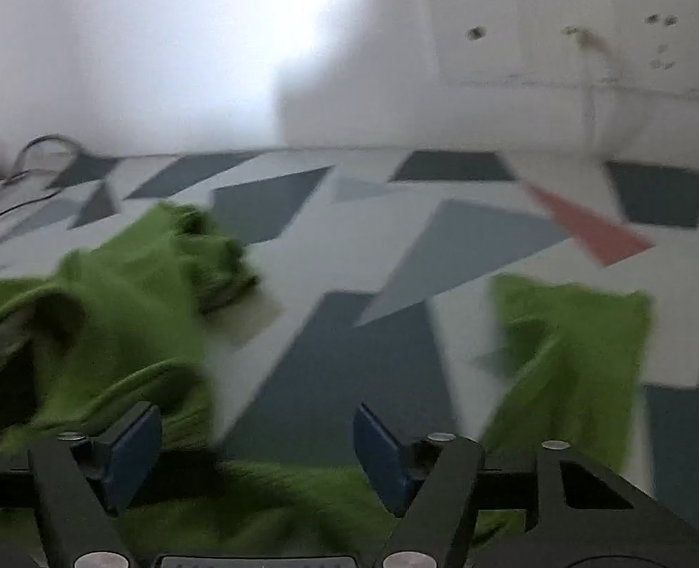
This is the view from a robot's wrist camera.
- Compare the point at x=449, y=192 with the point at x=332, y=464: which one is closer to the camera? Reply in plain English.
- the point at x=332, y=464
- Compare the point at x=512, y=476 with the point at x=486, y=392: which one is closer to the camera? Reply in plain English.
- the point at x=512, y=476
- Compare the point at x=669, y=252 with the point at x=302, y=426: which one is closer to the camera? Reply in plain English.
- the point at x=302, y=426
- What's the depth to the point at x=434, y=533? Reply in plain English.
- Looks like 7 centimeters.
